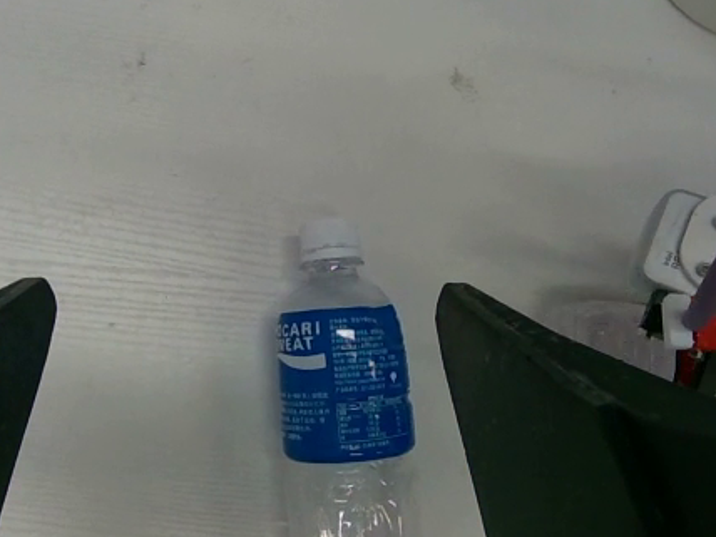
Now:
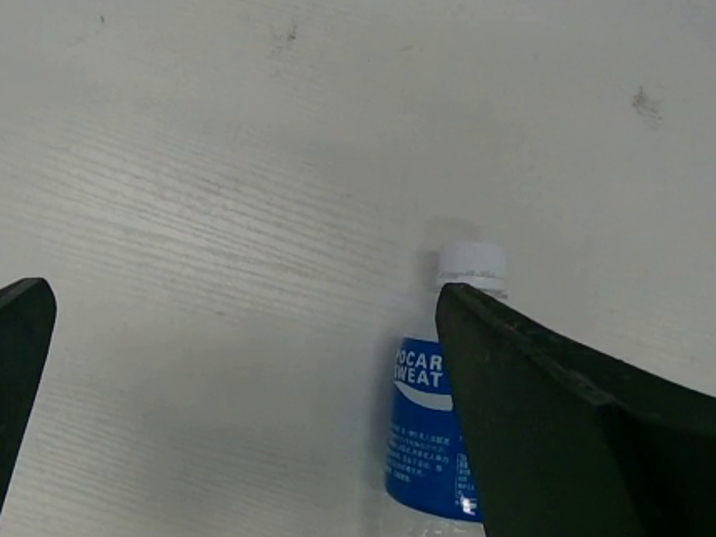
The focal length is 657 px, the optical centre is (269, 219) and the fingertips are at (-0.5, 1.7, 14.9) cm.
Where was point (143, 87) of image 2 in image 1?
[7, 127]
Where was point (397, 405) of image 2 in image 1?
[282, 375]
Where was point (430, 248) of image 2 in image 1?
[294, 233]
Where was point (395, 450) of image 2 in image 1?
[286, 415]
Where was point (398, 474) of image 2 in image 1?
[291, 435]
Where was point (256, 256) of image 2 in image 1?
[138, 266]
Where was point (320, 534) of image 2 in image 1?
[235, 511]
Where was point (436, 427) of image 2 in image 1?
[316, 385]
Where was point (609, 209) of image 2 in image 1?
[444, 175]
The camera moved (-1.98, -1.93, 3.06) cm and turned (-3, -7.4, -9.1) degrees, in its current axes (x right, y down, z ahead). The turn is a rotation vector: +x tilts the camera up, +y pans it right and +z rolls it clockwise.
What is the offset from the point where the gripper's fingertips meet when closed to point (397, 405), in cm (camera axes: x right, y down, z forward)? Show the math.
Match in image 1: (282, 375)
Lens distortion: small
Without the rotation = (282, 375) rotated by (3, 7.4, 9.1) degrees = (344, 347)
Shift in y = 347 - 405 = -58 px
Pixels from centre = 347 - 219 = 128 px
Depth = (focal length * move down - pixels from centre * move ahead) / shift = (657 * (-1.93) - 128 * 3.06) / (-58) = (-1268.01 - 391.68) / (-58) = -1659.69 / (-58) = 28.6 cm
Right of the camera = (x - centre x) * depth / focal length = (397 - 269) * 28.6 / 657 = 5.6 cm
Down from the camera = (y - centre y) * depth / focal length = (405 - 219) * 28.6 / 657 = 8.1 cm
Offset = (right, down, depth) - fingertips = (5.6, 8.1, 28.6) - (-0.5, 1.7, 14.9) = (6.1, 6.4, 13.7) cm
Would closing now pinch that exact spot? no
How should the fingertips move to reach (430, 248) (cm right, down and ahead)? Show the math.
Match in image 1: (294, 233)
Lens distortion: small
Without the rotation = (294, 233) rotated by (3, 7.4, 9.1) degrees = (380, 209)
Shift in x = 380 - 430 = -50 px
Pixels from centre = 380 - 269 = 111 px
Depth = (focal length * move right - pixels from centre * move ahead) / shift = (657 * (-1.98) - 111 * 3.06) / (-50) = (-1300.86 - 339.66) / (-50) = -1640.52 / (-50) = 32.8 cm
Right of the camera = (x - centre x) * depth / focal length = (430 - 269) * 32.8 / 657 = 8.0 cm
Down from the camera = (y - centre y) * depth / focal length = (248 - 219) * 32.8 / 657 = 1.4 cm
Offset = (right, down, depth) - fingertips = (8.0, 1.4, 32.8) - (-0.5, 1.7, 14.9) = (8.5, -0.3, 17.9) cm
Would closing now pinch that exact spot? no
